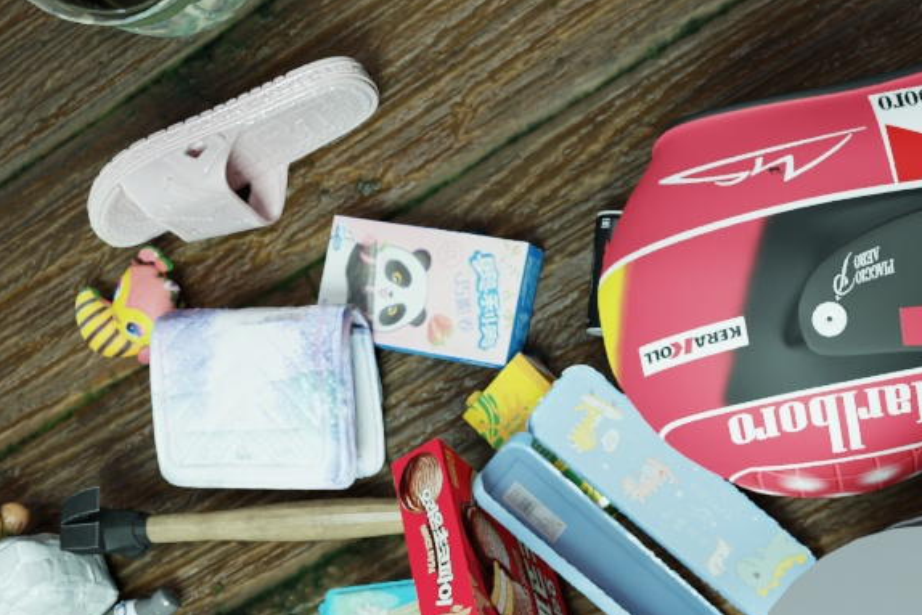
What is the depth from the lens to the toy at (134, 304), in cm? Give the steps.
Opposite edges: (146, 246), (146, 363)
Actual span across the view ≈ 8.8 cm
Apparent span = 363 − 246 = 117 px
Focal length ≈ 1470 px
Distance from the camera = focal length × actual span / apparent span = 1470 × 8.8 / 117 = 110.6 cm
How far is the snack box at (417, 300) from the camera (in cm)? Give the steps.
Opposite edges: (323, 272), (532, 309)
Actual span across the view ≈ 14.9 cm
Apparent span = √((532 − 323)² + (309 − 272)²) = 212 px
Distance from the camera = focal length × actual span / apparent span = 1470 × 14.9 / 212 = 103.3 cm
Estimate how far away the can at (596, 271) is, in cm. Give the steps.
Opposite edges: (610, 209), (588, 334)
Actual span across the view ≈ 8.5 cm
Apparent span = √((610 − 588)² + (334 − 209)²) = 127 px
Distance from the camera = focal length × actual span / apparent span = 1470 × 8.5 / 127 = 98.4 cm
